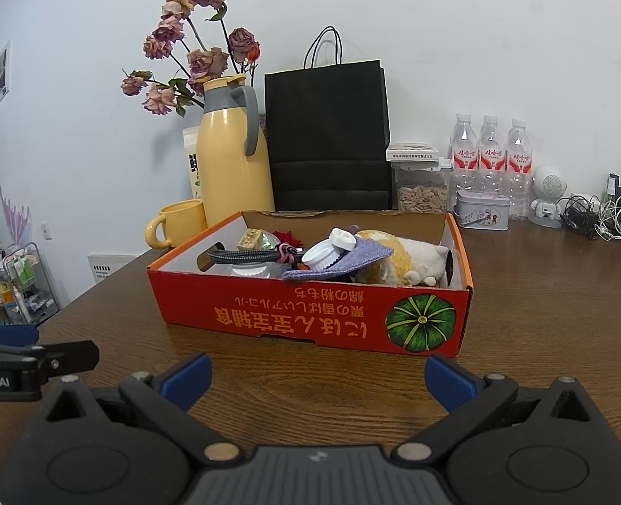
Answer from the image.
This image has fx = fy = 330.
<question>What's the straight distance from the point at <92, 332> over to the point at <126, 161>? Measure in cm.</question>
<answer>80.2</answer>
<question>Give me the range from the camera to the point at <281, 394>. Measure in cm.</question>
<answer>24.6</answer>
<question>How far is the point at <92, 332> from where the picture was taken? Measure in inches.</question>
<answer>13.9</answer>
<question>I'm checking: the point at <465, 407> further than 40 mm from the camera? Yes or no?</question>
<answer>yes</answer>
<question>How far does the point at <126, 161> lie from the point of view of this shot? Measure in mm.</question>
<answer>954</answer>
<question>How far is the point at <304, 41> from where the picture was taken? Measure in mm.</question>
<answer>666</answer>
